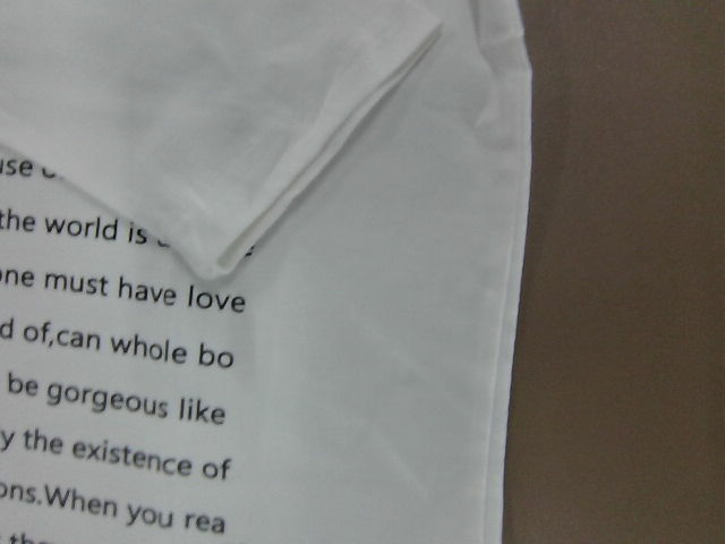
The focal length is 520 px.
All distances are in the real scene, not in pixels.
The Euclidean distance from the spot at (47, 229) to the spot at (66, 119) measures 4 centimeters.
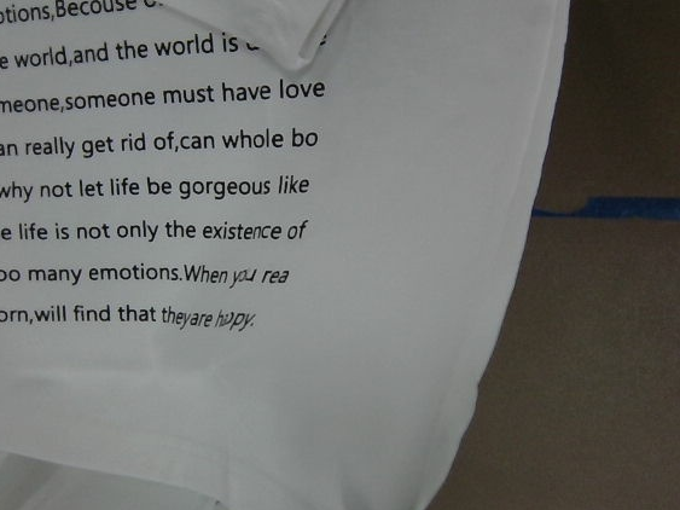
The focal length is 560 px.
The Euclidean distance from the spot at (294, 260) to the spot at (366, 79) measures 7 centimeters.
